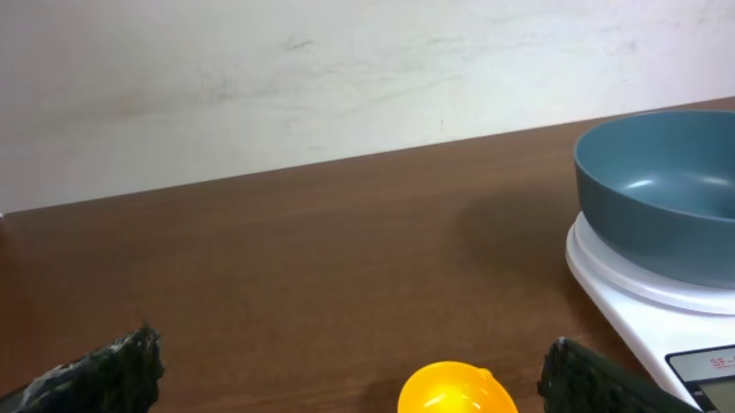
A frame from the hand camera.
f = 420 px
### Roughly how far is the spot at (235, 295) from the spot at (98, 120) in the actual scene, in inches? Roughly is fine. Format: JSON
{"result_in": 15}

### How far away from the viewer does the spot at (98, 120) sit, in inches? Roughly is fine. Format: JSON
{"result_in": 22}

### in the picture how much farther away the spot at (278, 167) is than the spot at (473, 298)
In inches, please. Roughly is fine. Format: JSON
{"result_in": 11}

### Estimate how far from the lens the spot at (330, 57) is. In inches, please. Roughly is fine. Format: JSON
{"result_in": 22}

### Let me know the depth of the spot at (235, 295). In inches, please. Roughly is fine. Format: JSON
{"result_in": 15}

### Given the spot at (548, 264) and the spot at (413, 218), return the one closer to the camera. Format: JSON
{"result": "spot at (548, 264)"}

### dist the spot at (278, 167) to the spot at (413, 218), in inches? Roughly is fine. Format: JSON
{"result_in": 10}

